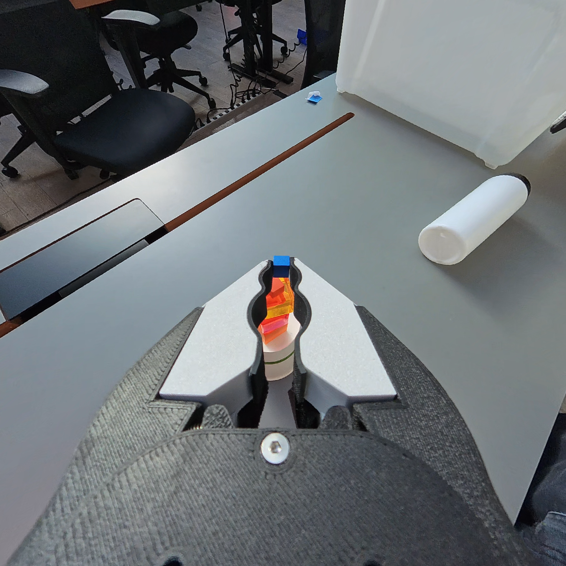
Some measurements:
Measured from the camera, the closer of point (x=464, y=228) and point (x=295, y=38) is point (x=464, y=228).
Measured from the camera, the closer of point (x=46, y=331) and point (x=528, y=541) is point (x=528, y=541).
Measured from the camera, the closer of point (x=534, y=183) and point (x=235, y=388) is point (x=235, y=388).
Point (x=299, y=57) has a depth from the camera of 2442 mm.
